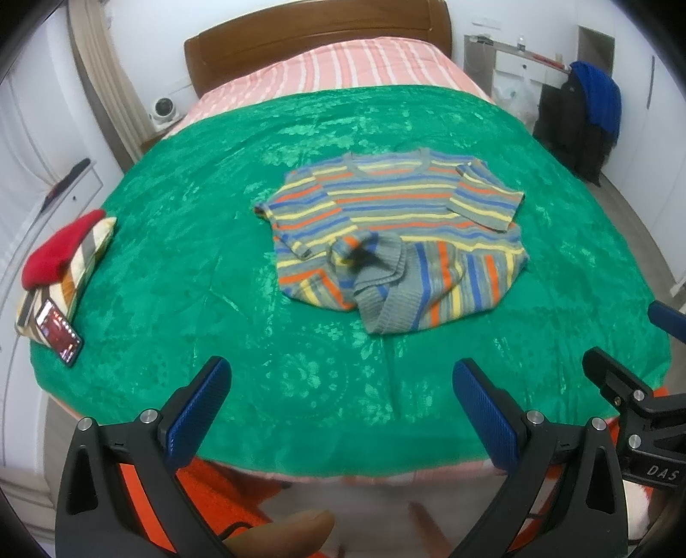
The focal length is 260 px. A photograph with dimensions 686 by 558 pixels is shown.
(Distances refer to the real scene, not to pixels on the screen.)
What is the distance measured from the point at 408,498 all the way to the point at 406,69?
1796 mm

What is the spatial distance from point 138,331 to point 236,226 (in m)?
0.245

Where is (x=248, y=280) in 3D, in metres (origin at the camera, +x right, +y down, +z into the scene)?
(-0.126, -0.006, 0.354)

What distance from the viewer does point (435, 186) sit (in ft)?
1.401

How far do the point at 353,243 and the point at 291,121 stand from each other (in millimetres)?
643

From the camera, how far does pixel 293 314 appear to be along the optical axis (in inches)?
12.39

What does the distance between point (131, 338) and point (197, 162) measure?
0.544m

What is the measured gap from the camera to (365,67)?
3.403ft

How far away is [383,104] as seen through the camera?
721mm

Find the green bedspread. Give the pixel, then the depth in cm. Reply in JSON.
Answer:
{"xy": [214, 266], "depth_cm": 38.0}

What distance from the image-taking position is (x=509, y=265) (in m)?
0.282

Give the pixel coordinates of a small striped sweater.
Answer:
(398, 231)

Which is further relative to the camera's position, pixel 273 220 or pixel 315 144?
pixel 315 144

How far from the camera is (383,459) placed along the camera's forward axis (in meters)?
0.225

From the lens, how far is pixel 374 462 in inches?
8.85

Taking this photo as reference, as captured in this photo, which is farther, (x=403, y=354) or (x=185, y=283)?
(x=185, y=283)

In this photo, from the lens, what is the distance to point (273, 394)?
26.6 cm

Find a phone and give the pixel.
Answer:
[58, 335]

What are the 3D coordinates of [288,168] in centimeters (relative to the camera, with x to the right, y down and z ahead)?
(-10.9, -24.7, 52.2)

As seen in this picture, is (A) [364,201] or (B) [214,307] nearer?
(B) [214,307]
